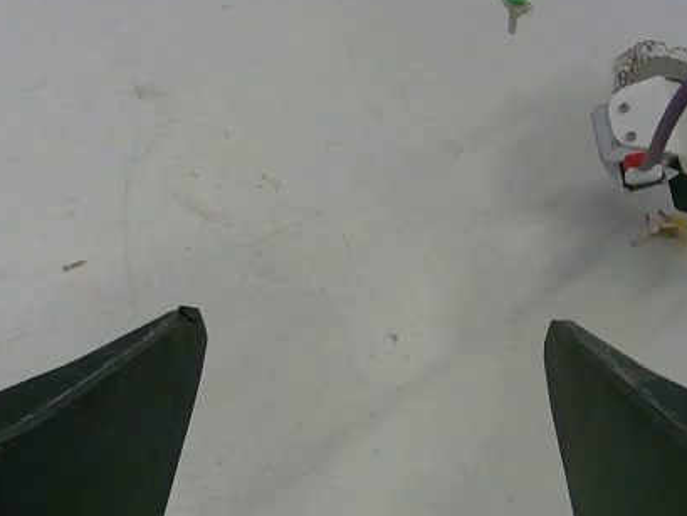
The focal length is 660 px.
- So how far away from us is point x=309, y=510 in this picture (centimetres)?
- 34.2 cm
- What is the distance between the camera and point x=321, y=410 (centimetres)?
- 36.8 cm
- Where along the depth axis is point x=545, y=301, counting from the camera (centimetres)?
- 44.4 cm
- So which is further, point x=331, y=291 or point x=323, y=506?
- point x=331, y=291
